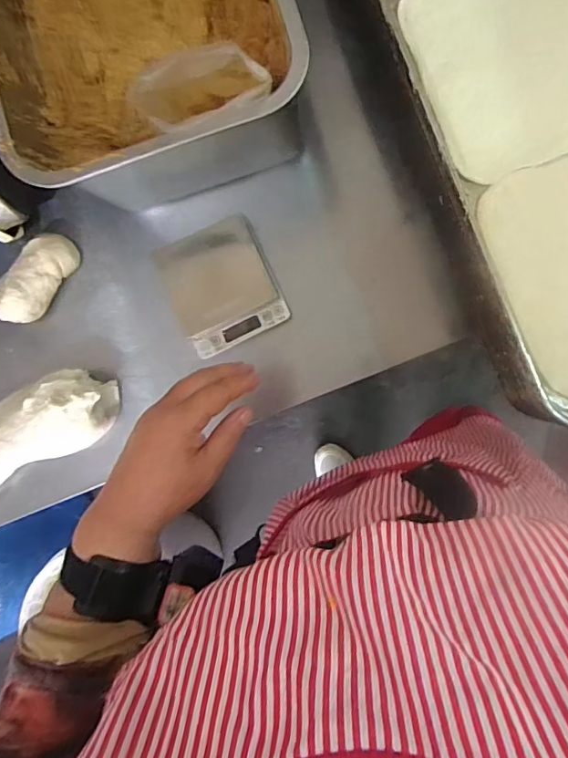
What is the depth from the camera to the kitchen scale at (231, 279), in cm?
53.9
